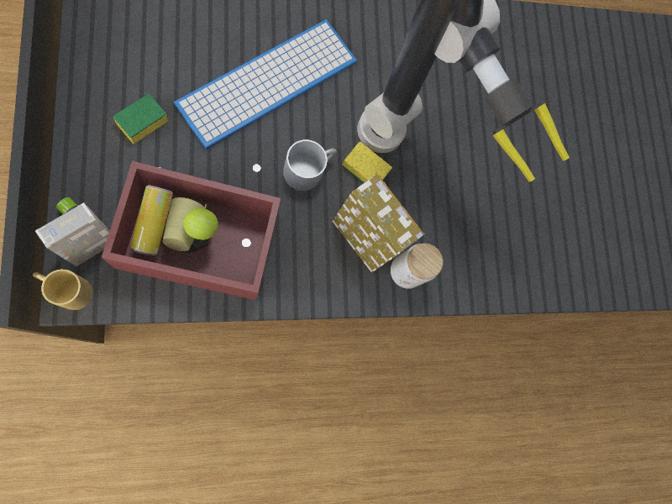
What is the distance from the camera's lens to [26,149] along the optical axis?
3.440 feet

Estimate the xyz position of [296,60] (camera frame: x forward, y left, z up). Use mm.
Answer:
(1276, 94, 457)

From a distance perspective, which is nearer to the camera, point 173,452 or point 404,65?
point 404,65

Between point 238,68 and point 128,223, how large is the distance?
17.73 inches

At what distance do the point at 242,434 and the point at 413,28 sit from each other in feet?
4.28

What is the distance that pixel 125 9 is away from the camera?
1.24 meters

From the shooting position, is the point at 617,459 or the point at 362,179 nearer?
the point at 362,179

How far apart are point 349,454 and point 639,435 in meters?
1.07

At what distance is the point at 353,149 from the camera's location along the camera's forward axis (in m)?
1.24

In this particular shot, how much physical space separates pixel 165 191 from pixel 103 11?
0.51 meters

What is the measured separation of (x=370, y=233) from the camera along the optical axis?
1077 millimetres

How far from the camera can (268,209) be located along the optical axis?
1140mm

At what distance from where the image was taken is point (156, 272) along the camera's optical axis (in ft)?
3.45

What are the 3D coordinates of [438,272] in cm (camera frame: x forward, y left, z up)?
(110.7, -21.2, -4.3)

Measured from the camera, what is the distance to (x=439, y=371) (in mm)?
1845

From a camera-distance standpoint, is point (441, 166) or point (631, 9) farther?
point (631, 9)

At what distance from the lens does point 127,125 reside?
114.7 centimetres
